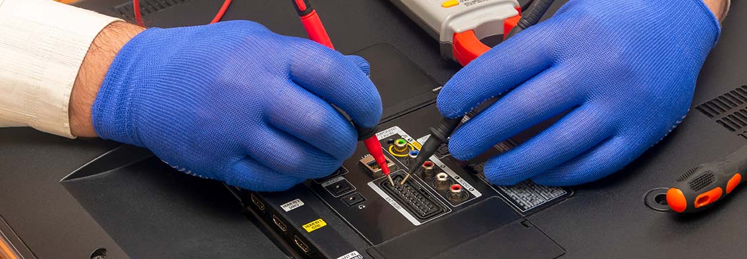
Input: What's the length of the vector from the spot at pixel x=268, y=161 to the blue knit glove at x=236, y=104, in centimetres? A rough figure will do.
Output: In the real scene, the spot at pixel x=268, y=161 and the blue knit glove at x=236, y=104 are separated by 4 cm, point to point.
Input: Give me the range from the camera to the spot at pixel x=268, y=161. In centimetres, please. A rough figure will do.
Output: The spot at pixel x=268, y=161 has a depth from the camera of 76 cm.
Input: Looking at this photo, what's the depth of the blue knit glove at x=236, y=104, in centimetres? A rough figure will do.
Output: The blue knit glove at x=236, y=104 sits 74 cm from the camera.
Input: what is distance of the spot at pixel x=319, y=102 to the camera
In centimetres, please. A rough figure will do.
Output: From where the picture was taken, the spot at pixel x=319, y=102 is about 75 cm away.
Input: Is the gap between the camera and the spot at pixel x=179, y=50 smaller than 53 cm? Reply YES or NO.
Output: NO
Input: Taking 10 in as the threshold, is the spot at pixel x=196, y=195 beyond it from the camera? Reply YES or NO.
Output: YES
